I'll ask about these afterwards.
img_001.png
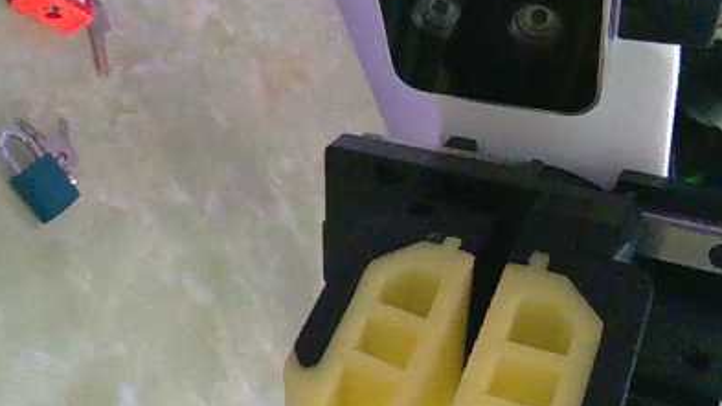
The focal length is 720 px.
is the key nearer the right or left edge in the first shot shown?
left
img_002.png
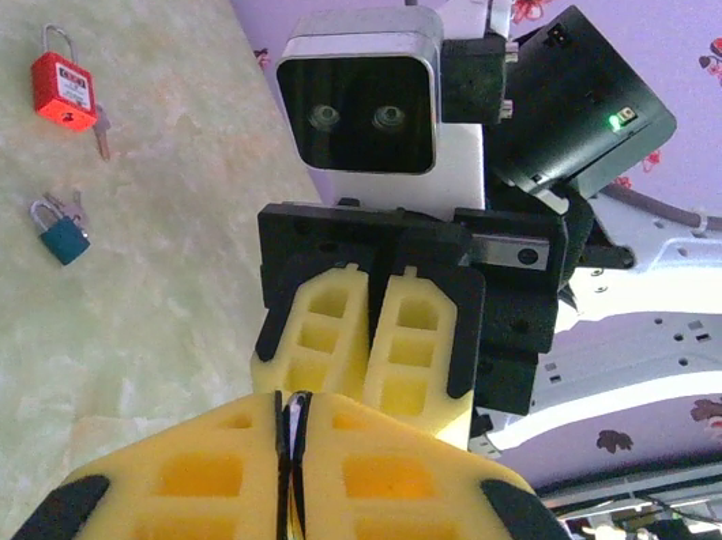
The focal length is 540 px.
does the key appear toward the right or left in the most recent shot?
left
